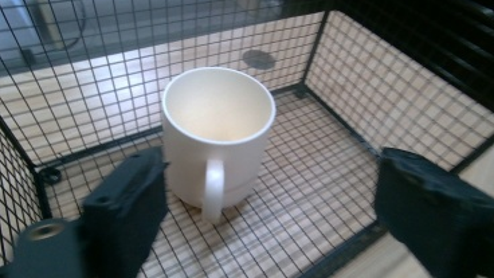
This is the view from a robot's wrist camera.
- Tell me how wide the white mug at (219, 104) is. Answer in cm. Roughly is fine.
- 7cm.
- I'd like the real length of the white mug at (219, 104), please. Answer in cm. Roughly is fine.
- 12cm.
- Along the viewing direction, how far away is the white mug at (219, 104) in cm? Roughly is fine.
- 26cm.
